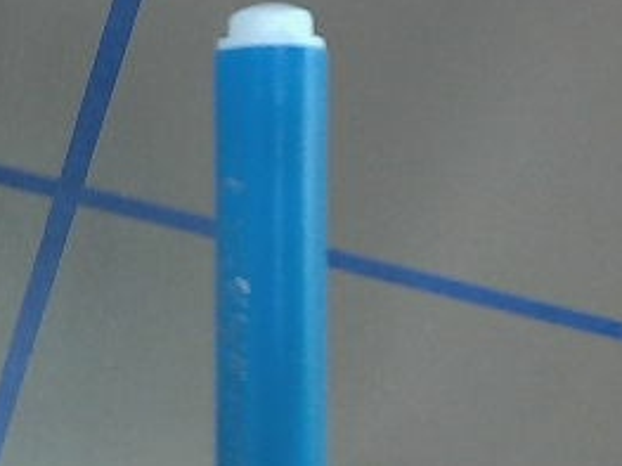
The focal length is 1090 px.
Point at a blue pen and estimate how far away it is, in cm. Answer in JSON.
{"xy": [273, 60], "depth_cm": 12.8}
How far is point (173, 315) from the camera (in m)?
0.51
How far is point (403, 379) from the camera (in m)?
0.52
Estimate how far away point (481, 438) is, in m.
0.54
